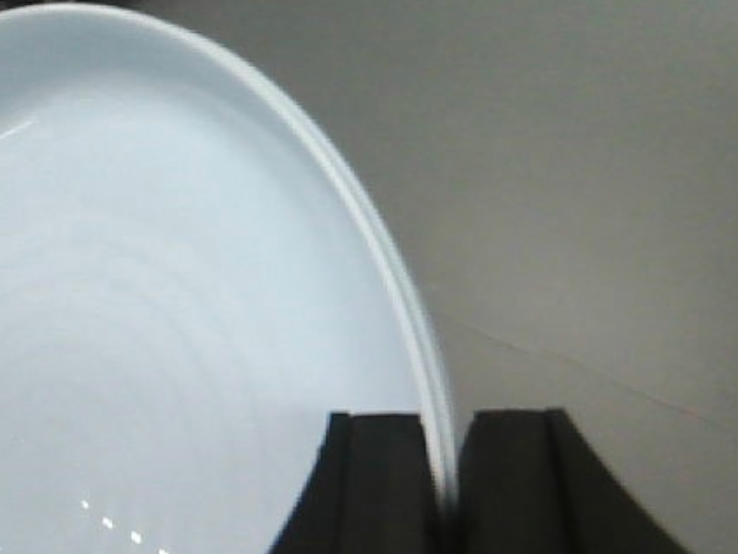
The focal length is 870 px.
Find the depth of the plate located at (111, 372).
That's 164 millimeters.
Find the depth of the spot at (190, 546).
That's 151 millimeters.
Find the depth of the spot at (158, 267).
That's 161 millimeters.
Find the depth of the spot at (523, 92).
That's 1490 millimeters.
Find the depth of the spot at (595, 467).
That's 94 millimeters.
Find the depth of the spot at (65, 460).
That's 165 millimeters.
